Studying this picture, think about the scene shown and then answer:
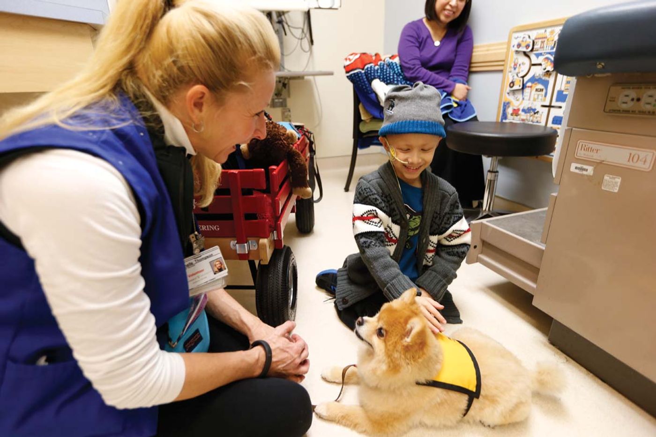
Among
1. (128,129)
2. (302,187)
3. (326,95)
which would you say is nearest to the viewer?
(128,129)

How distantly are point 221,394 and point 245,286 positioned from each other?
59 centimetres

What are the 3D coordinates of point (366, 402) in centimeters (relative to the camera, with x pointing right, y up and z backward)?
(9, -44, -83)

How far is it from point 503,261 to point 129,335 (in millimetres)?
1215

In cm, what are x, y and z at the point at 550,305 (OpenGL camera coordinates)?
(67, -26, -105)

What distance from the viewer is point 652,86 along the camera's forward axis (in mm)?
732

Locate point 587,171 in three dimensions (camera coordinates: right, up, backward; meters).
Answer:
(0.66, 0.12, -0.89)

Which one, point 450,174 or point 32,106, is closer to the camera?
point 32,106

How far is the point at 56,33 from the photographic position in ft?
3.84

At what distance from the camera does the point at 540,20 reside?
175 centimetres

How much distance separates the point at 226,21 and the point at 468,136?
1299mm

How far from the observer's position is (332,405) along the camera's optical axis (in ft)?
2.87

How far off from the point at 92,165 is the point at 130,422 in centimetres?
37

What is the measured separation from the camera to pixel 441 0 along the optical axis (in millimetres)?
2066

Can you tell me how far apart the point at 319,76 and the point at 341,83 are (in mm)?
207

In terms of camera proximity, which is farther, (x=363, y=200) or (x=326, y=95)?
(x=326, y=95)

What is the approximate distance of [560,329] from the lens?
41.9 inches

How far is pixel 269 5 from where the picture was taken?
7.29 ft

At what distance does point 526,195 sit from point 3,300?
2226mm

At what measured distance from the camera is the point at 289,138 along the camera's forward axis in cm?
115

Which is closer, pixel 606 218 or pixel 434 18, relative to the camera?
pixel 606 218

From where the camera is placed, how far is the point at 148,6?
1.67 feet

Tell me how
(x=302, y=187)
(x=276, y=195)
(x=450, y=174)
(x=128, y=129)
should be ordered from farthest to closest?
1. (x=450, y=174)
2. (x=302, y=187)
3. (x=276, y=195)
4. (x=128, y=129)
